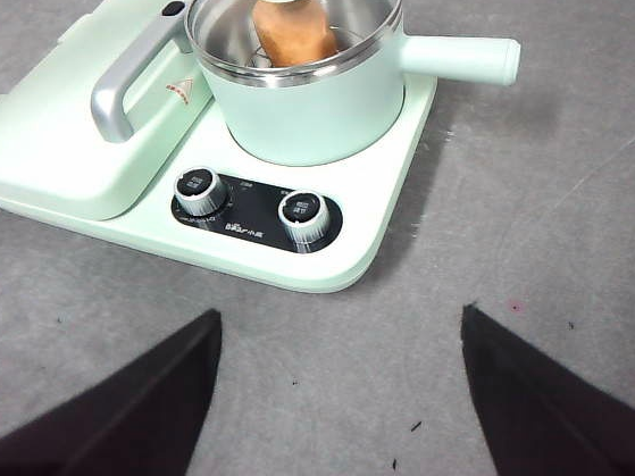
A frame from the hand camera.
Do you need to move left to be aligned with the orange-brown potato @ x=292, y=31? yes
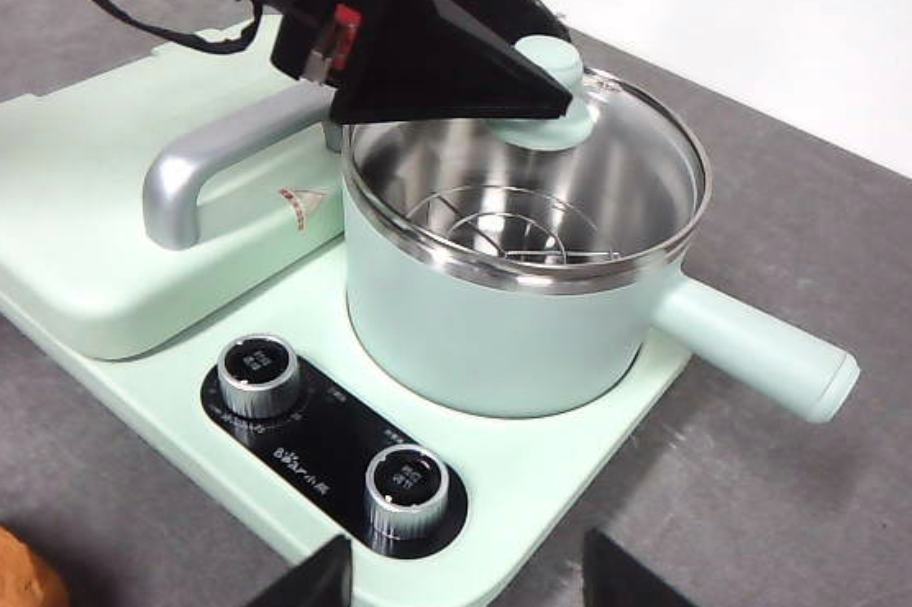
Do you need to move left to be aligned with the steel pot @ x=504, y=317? no
